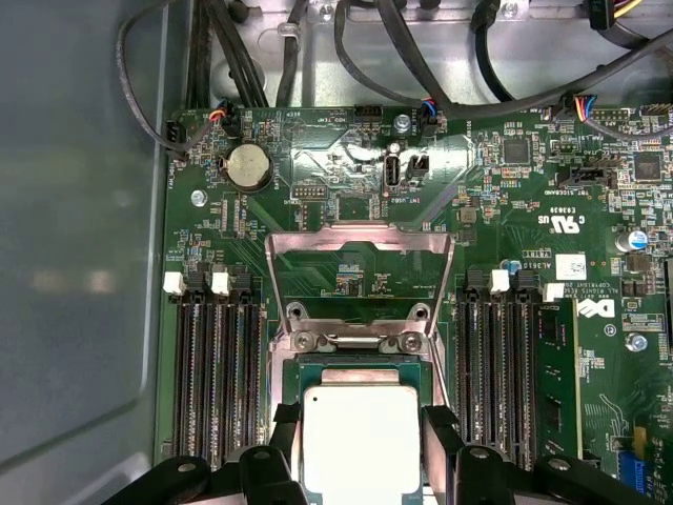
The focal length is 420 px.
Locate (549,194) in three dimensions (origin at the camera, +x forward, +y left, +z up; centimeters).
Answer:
(18.7, -9.6, 2.9)

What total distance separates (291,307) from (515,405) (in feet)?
0.342

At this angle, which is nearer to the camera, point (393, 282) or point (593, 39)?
point (393, 282)

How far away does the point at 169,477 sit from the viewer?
0.097 meters

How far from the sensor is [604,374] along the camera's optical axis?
0.178 m

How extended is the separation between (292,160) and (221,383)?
0.106 metres

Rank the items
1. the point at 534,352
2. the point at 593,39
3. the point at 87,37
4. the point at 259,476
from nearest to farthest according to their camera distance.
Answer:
1. the point at 259,476
2. the point at 87,37
3. the point at 534,352
4. the point at 593,39

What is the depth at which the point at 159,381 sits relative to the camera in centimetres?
18.5

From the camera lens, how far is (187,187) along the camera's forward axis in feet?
0.641

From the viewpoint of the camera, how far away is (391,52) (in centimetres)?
21.2

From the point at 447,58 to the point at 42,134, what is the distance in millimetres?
180

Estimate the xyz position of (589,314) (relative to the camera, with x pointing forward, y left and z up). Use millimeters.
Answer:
(181, -111, -24)

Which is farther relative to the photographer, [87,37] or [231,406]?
[231,406]

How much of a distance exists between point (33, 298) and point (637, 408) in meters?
0.230

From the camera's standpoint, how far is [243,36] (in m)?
0.221

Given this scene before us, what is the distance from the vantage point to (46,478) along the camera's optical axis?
124mm

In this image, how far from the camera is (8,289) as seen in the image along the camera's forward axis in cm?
11.1

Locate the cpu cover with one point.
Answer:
(359, 240)
